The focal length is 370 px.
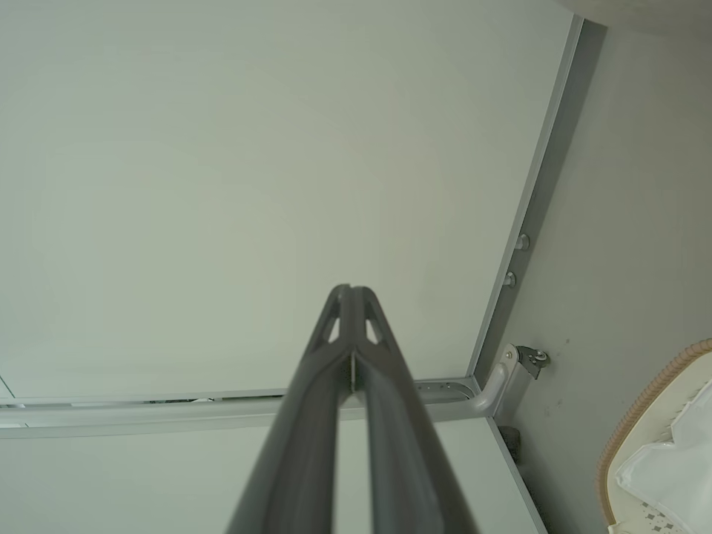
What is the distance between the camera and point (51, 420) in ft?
2.505

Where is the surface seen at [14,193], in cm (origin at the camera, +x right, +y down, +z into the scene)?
(-58.1, -12.5, 57.5)

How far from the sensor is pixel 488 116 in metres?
0.626

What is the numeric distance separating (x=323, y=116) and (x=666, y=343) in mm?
609

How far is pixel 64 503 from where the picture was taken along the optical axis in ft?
2.058

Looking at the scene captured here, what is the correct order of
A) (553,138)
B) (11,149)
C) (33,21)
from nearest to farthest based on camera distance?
(33,21) < (11,149) < (553,138)

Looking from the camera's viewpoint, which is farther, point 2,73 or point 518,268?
point 518,268

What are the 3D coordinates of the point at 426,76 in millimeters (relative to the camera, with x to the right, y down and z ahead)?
(114, -304, 582)

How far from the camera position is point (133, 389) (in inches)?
34.17

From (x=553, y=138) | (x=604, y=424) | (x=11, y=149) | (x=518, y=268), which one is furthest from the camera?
(x=518, y=268)

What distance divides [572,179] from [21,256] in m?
1.040

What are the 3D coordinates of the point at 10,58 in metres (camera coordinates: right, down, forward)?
(-0.501, -0.303, 0.480)

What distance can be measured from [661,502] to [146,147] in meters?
0.856

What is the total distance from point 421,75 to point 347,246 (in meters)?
0.330

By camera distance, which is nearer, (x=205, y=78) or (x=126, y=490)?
(x=205, y=78)

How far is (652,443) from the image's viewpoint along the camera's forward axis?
408mm

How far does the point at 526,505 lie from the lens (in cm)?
70.2

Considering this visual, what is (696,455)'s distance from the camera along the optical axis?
39.2 cm

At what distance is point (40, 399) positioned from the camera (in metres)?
0.839

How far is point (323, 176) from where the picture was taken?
651 mm

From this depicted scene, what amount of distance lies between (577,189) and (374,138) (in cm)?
38.5

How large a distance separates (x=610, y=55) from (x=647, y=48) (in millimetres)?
72

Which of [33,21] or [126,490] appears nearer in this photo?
[33,21]
